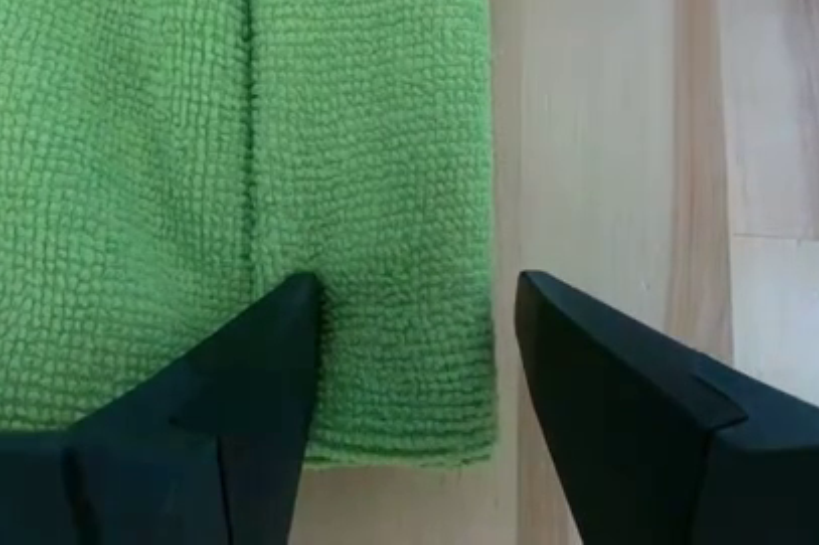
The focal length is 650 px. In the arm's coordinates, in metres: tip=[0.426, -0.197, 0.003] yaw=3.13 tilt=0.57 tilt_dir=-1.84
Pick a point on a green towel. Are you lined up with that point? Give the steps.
Green towel: at (97, 51)
Spot straight below the gripper: (412, 303)
Error right in the picture ~ -0.054 m
Error up in the picture ~ 0.042 m
Picture right, in the arm's axes = (cos(yaw), sin(yaw)) = (cos(3.13), sin(3.13)) = (-1.000, 0.012)
Picture up, in the arm's axes = (-sin(yaw), cos(yaw)) = (-0.012, -1.000)
Move = error right * picture right + error up * picture up = -0.054 * (-1.000, 0.012) + 0.042 * (-0.012, -1.000) = (0.053, -0.043) m
New position = tip + move = (0.426, -0.197) + (0.053, -0.043) = (0.479, -0.240) m
Length of the move = sqrt(0.053**2 + (-0.043)**2) = 0.068 m
Lined up (within 0.02 m)? 0.068 >= 0.02, so no
